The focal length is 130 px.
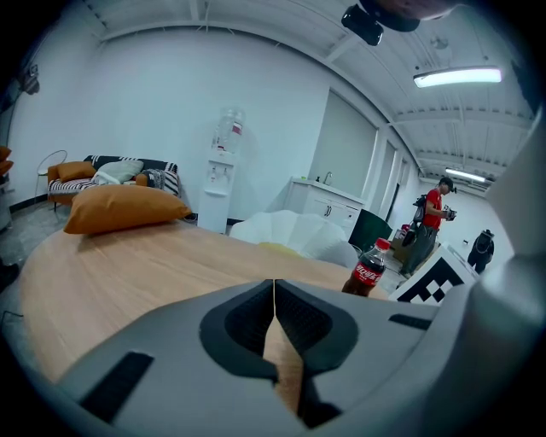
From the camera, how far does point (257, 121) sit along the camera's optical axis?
128.1 cm

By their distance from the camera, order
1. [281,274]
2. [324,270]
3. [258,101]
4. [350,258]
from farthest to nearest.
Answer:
[258,101]
[350,258]
[324,270]
[281,274]

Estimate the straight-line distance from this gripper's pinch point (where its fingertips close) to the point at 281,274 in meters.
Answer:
0.206

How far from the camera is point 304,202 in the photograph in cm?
130.4

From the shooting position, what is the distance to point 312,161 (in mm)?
1722

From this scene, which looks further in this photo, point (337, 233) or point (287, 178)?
point (287, 178)

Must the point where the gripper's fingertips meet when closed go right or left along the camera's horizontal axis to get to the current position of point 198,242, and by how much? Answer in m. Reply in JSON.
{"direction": "left", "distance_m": 0.213}

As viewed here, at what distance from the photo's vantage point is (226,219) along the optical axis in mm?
1264

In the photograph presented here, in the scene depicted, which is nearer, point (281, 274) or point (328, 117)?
point (281, 274)

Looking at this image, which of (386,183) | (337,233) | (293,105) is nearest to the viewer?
(337,233)

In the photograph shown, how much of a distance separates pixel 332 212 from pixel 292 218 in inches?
24.48

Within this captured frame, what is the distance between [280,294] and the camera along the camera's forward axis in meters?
0.095

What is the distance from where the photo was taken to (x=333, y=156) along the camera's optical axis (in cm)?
180.7

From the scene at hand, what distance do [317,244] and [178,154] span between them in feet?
5.461

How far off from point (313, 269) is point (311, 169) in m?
1.711

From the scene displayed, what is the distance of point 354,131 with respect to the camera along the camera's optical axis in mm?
1777

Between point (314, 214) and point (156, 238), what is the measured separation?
108.0 centimetres

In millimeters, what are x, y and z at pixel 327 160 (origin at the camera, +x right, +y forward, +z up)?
(831, 1788, 907)

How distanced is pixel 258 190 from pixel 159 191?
50.53 inches

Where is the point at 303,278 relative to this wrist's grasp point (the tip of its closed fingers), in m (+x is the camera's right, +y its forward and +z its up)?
(0.068, 0.190, -0.095)

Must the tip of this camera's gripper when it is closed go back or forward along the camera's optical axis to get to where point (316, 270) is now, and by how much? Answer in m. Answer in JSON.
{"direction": "forward", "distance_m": 0.240}

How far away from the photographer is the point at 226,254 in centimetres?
31.5

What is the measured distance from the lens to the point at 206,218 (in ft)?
3.902

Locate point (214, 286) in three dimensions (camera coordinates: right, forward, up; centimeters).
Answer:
(-10.8, 21.2, -12.5)

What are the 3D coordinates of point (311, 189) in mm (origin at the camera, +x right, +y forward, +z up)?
(393, 1253, 305)

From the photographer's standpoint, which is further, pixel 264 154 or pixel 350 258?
pixel 264 154

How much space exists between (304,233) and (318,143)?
1422 millimetres
